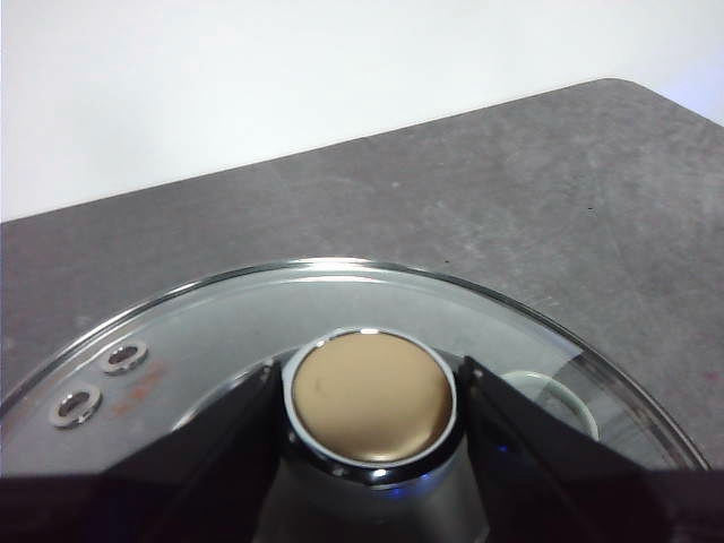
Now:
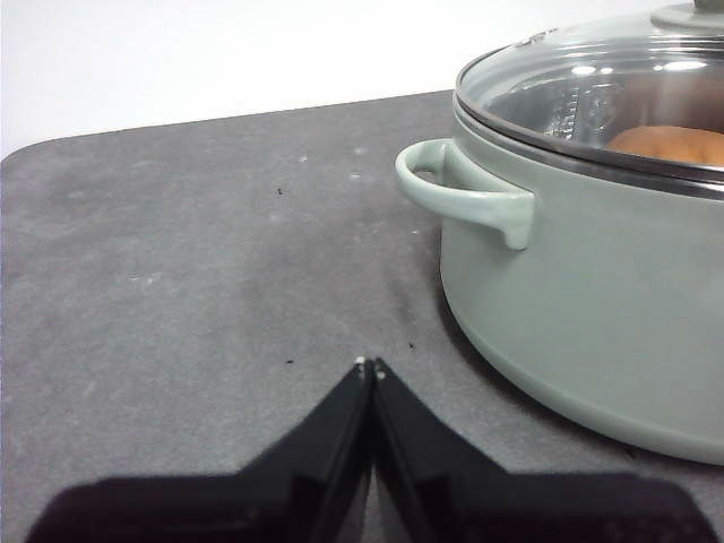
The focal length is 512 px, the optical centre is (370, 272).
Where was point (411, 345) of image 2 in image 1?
out of view
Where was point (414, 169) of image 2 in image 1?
out of view
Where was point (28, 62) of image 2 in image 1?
out of view
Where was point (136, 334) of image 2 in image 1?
out of view
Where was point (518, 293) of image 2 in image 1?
out of view
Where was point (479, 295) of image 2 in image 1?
out of view
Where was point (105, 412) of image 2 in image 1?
out of view
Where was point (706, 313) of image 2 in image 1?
out of view
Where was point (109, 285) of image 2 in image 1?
out of view
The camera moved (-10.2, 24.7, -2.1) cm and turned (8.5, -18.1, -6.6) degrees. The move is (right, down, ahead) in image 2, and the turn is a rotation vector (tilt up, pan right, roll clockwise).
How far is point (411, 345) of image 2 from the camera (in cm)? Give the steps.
Match in image 1: out of view, so can't triangulate
Depth ≈ 30.6 cm
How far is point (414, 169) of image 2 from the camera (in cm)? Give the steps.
Match in image 1: out of view, so can't triangulate
Depth ≈ 23.9 cm
